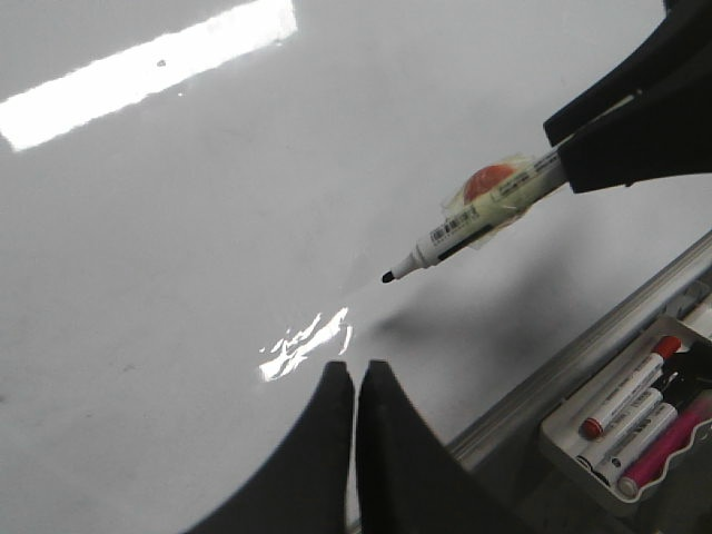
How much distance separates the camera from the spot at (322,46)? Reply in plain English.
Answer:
Measured from the camera, the spot at (322,46) is 31.9 cm away.
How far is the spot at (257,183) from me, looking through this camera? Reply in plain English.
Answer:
From the viewpoint of this photo, the spot at (257,183) is 28.7 cm away.
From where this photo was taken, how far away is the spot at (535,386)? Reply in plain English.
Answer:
Relative to the camera, the spot at (535,386) sits at a depth of 32.0 cm.
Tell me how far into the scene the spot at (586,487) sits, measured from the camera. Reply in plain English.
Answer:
The depth at the spot at (586,487) is 42.9 cm.
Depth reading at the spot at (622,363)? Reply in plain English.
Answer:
The z-distance from the camera to the spot at (622,363) is 51.4 cm.
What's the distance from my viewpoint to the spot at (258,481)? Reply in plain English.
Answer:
In this image, the depth of the spot at (258,481) is roughly 7.0 cm.
